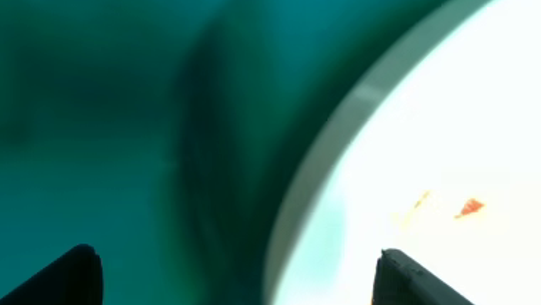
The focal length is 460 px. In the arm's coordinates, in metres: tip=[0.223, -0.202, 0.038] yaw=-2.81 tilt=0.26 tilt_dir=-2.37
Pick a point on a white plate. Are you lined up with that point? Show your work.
White plate: pixel (518, 110)
Going straight down, the gripper lands at: (201, 176)
Error right in the picture ≈ 0.103 m
Error up in the picture ≈ 0.014 m
Picture right, in the arm's axes = (cos(yaw), sin(yaw)) = (cos(-2.81), sin(-2.81)) = (-0.946, -0.326)
Picture up, in the arm's axes = (-sin(yaw), cos(yaw)) = (0.326, -0.946)
Move = error right × picture right + error up × picture up = 0.103 × (-0.946, -0.326) + 0.014 × (0.326, -0.946) = (-0.093, -0.047) m
New position = tip + move = (0.223, -0.202) + (-0.093, -0.047) = (0.130, -0.249) m
Distance to move = √((-0.093)² + (-0.047)²) = 0.104 m
Lined up (within 0.02 m)? 0.104 ≥ 0.02, so no
